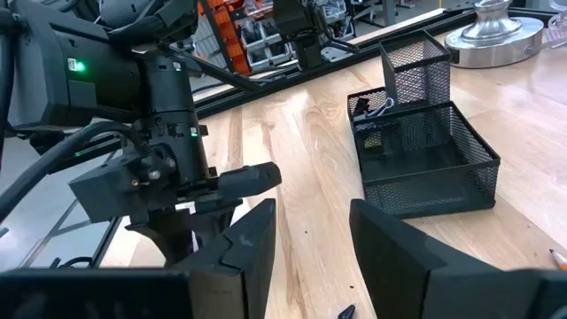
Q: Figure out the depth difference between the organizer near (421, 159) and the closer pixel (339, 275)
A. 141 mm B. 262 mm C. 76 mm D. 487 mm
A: C. 76 mm
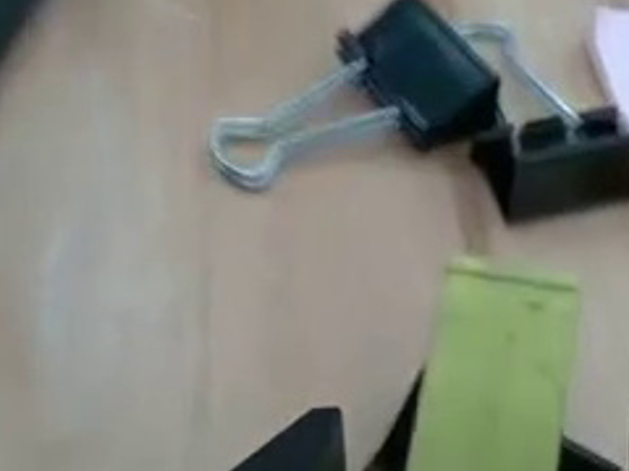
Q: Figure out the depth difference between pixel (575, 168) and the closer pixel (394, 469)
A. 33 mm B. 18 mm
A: A. 33 mm
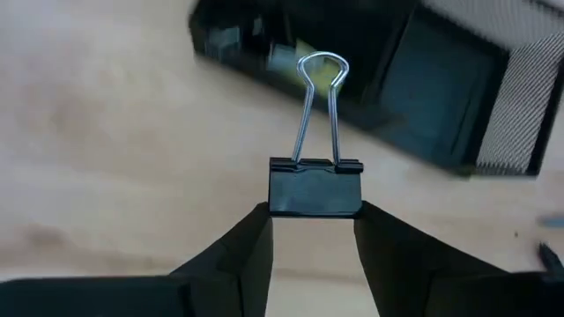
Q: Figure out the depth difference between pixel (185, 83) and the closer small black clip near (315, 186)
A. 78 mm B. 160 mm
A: A. 78 mm
